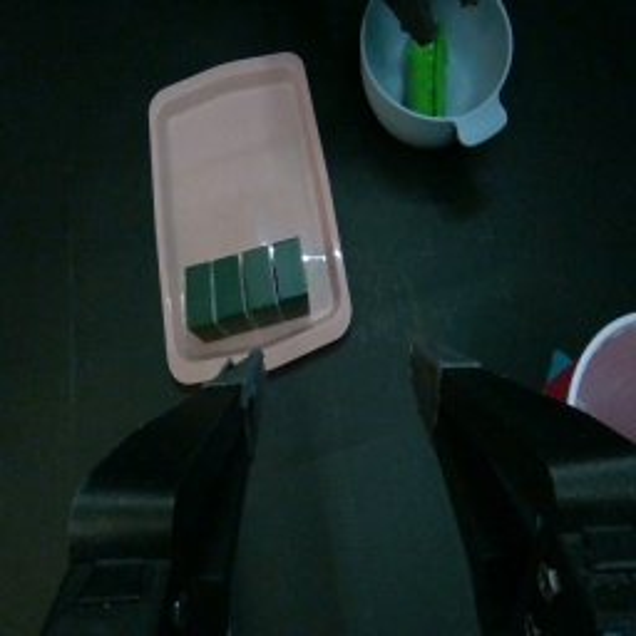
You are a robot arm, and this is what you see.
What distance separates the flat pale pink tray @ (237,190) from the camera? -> ~0.33 meters
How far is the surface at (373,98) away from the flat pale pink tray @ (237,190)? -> ~0.13 meters
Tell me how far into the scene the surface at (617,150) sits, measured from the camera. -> ~0.34 meters
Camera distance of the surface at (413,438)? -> ~0.28 meters
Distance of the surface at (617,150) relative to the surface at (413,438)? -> ~0.27 meters
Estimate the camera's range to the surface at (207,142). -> ~0.34 meters
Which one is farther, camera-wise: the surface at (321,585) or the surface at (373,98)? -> the surface at (373,98)
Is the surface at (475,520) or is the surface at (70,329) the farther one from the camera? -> the surface at (70,329)
